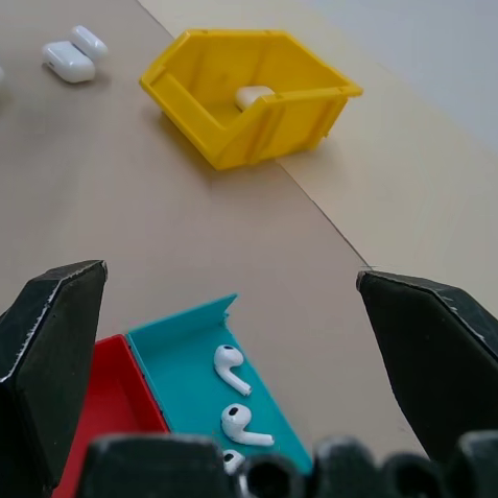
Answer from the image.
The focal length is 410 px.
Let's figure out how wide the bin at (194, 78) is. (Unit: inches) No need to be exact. Somewhere near 7 in.
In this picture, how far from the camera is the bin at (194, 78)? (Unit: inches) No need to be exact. The bin at (194, 78) sits about 15 in away.
